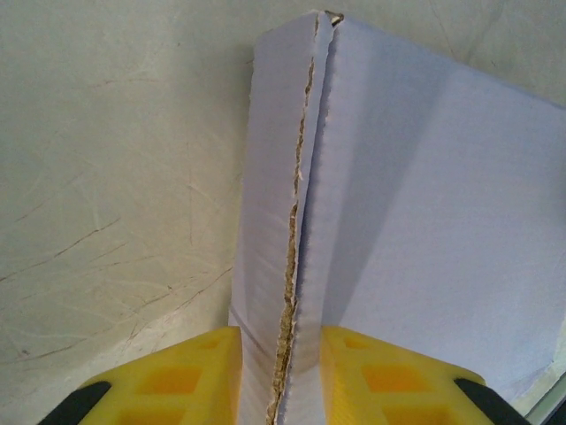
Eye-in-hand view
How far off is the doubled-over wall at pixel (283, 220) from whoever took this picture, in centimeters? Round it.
9 centimeters
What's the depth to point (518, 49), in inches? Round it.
7 inches
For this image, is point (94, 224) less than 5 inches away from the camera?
Yes
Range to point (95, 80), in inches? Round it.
3 inches
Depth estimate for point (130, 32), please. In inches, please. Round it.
3 inches
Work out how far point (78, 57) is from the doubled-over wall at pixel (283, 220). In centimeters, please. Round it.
6 centimeters
